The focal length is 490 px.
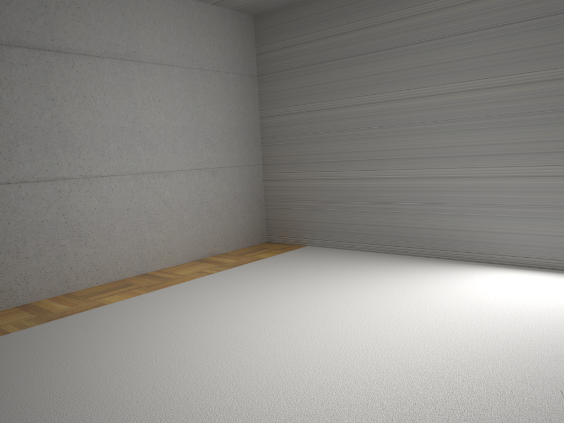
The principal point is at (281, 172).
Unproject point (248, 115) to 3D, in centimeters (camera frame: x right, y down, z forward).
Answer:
(-45, -77, 659)

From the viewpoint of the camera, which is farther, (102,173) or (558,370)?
(102,173)

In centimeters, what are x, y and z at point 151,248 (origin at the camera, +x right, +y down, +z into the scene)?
(-145, 84, 538)

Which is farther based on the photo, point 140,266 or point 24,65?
point 140,266

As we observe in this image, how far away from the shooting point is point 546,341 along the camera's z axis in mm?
2899

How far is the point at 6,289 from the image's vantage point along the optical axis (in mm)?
4251

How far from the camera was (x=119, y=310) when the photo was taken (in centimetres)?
401

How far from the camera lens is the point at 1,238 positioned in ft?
13.9

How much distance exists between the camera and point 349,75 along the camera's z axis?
5767mm

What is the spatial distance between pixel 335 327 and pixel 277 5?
4.42m

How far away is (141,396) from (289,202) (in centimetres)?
413

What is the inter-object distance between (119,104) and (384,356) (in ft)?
12.2

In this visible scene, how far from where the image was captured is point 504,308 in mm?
3531

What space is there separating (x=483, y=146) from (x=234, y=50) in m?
3.35

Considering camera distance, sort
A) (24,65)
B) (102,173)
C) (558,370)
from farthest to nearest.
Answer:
(102,173)
(24,65)
(558,370)

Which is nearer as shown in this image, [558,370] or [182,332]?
[558,370]

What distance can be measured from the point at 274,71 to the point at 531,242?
12.2 ft

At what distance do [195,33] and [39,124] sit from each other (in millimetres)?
2226

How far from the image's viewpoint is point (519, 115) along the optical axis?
4.59 metres

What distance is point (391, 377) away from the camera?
2565mm

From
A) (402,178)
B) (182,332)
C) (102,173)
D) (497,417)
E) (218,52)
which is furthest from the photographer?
(218,52)

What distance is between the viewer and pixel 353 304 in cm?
381

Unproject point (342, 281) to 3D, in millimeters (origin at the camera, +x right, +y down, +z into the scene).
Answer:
(563, 1010, 4502)
